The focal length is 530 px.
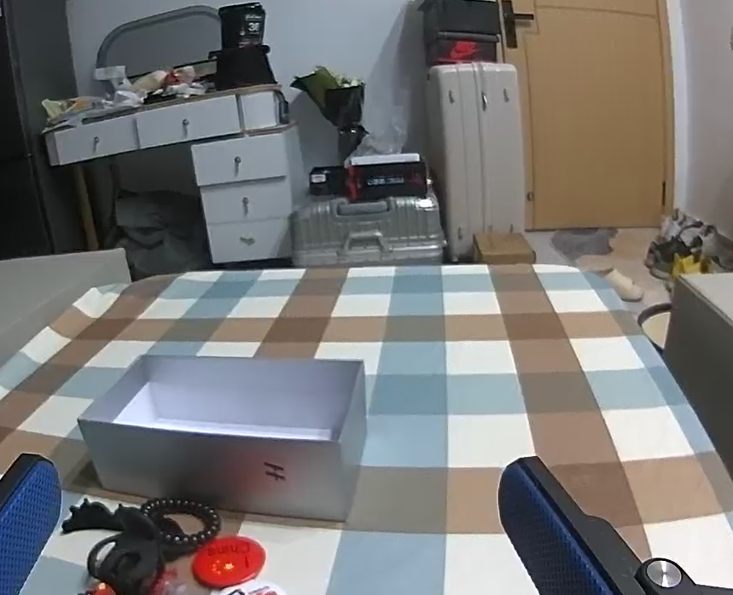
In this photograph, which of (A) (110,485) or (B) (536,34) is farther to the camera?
(B) (536,34)

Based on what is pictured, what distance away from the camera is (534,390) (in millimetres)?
428

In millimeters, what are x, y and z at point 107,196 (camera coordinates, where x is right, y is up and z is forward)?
(-1154, 468, 2141)

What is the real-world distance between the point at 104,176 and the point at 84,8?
847 millimetres

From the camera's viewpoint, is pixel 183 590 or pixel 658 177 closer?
pixel 183 590

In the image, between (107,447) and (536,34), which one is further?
(536,34)

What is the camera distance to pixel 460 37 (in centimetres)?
168.2

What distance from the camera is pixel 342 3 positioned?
1.98 m

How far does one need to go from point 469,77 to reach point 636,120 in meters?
1.07

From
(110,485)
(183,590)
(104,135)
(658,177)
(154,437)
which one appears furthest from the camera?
(658,177)

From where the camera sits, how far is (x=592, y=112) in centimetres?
214.1

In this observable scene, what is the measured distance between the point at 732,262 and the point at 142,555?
6.791 feet

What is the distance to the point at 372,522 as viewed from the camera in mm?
306

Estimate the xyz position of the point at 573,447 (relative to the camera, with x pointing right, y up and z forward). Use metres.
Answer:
(0.155, -0.108, 0.355)

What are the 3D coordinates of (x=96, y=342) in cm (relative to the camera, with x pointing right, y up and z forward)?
(-32.0, -5.4, 56.8)

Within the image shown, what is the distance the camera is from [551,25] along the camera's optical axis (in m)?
2.00

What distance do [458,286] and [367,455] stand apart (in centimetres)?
33.3

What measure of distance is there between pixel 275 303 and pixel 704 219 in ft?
7.41

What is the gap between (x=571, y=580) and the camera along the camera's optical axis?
0.08 metres

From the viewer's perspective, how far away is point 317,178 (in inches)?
67.39

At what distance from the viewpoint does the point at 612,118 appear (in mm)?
2146

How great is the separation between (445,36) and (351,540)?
177.7 centimetres

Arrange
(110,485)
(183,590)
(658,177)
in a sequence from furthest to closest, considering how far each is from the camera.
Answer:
(658,177) → (110,485) → (183,590)
